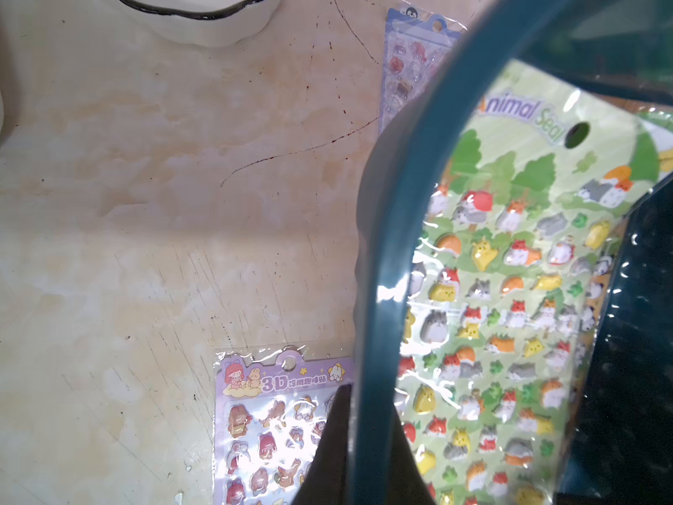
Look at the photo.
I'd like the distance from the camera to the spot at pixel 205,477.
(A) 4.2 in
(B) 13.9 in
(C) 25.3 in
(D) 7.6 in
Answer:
D
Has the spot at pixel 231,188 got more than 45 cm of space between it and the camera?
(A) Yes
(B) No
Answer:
B
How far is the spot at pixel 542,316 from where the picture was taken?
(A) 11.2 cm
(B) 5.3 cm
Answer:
A
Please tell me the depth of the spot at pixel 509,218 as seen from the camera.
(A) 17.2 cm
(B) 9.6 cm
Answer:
B
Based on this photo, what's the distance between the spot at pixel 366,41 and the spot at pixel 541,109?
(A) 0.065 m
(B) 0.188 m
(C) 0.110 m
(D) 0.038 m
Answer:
B
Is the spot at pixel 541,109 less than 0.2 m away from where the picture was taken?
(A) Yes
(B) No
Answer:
A
